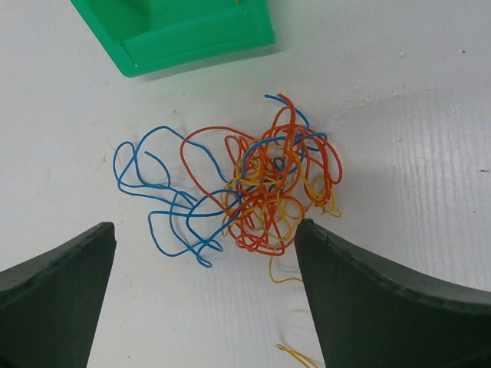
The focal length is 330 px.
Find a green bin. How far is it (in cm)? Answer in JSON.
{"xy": [156, 34], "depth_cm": 22.7}
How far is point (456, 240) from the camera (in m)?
0.200
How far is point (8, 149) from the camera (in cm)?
37.0
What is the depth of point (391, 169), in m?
0.213
